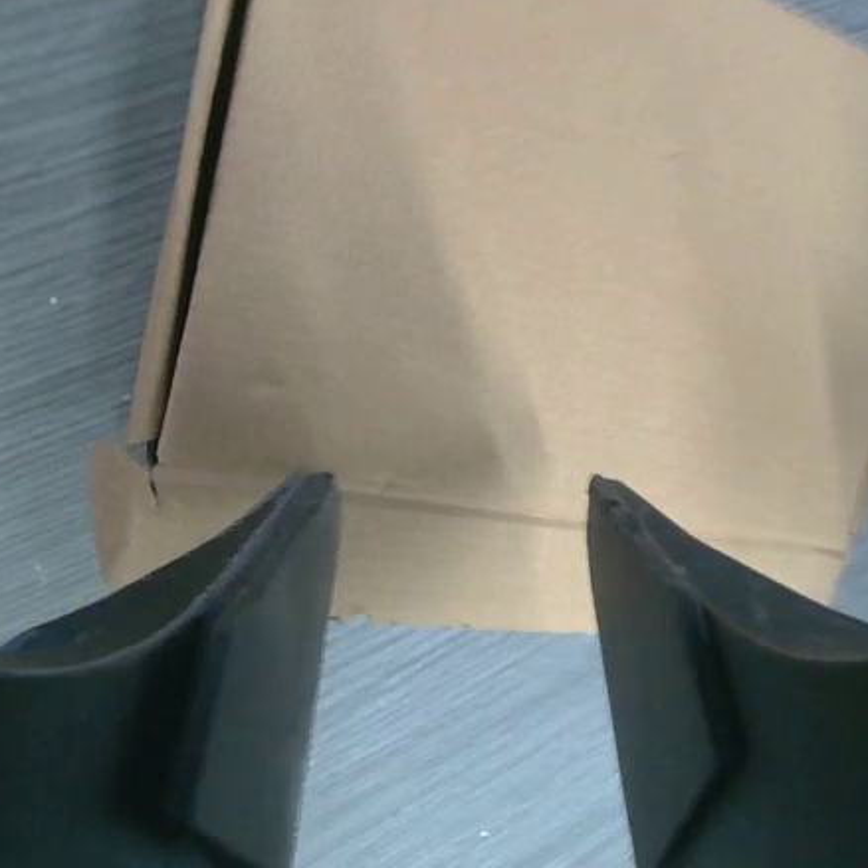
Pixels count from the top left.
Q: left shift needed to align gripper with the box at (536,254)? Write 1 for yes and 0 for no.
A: 0
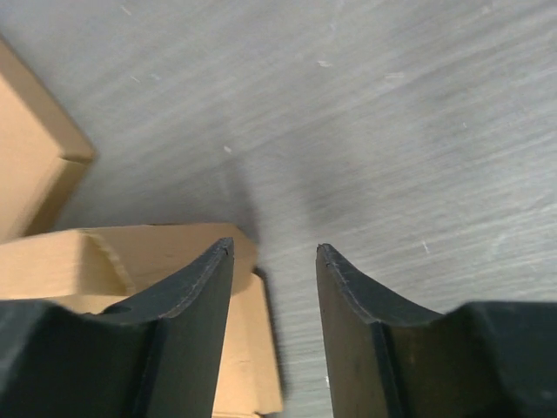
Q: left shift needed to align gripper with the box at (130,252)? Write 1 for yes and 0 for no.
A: 1
